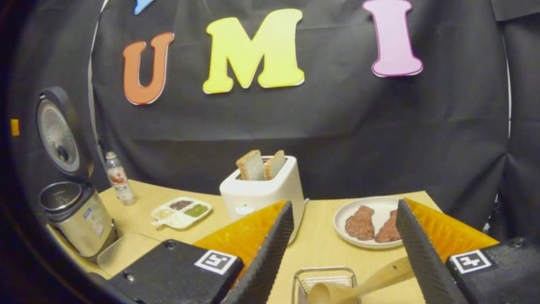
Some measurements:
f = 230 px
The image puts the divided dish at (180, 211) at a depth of 589 mm.
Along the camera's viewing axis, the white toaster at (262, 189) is 391 mm out.
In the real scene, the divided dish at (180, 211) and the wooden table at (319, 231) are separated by 383 mm, point to point.
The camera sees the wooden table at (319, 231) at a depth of 465 mm.
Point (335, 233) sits 444 mm from the camera.
